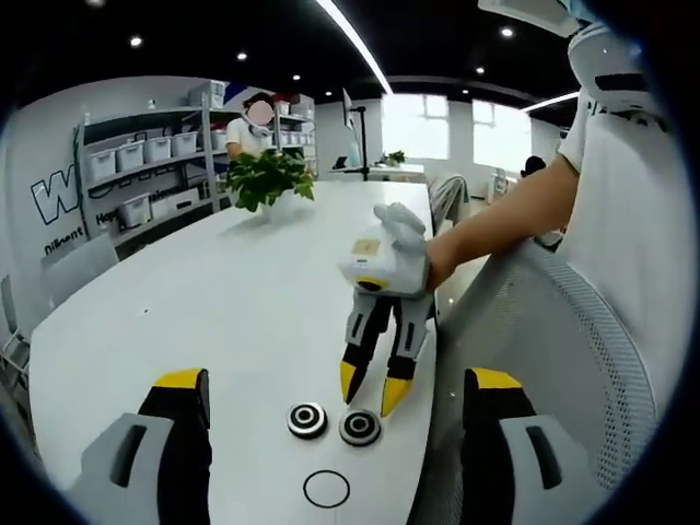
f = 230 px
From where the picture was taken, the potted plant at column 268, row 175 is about 0.78m away.
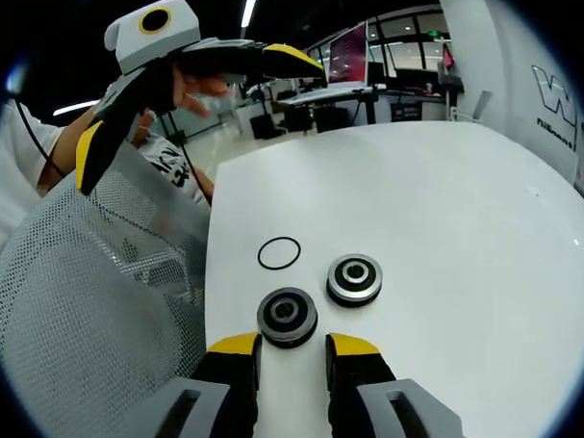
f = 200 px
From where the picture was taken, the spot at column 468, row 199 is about 0.20m away.
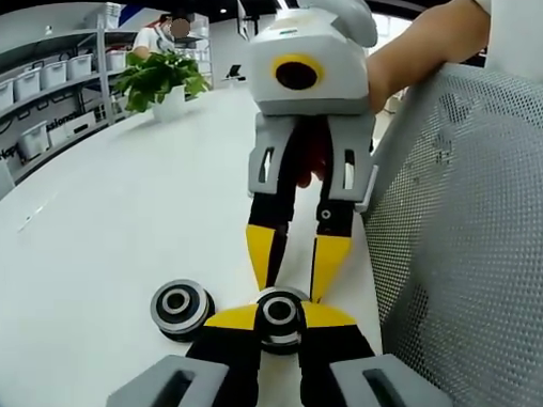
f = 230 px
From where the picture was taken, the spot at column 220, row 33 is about 4.14m away.
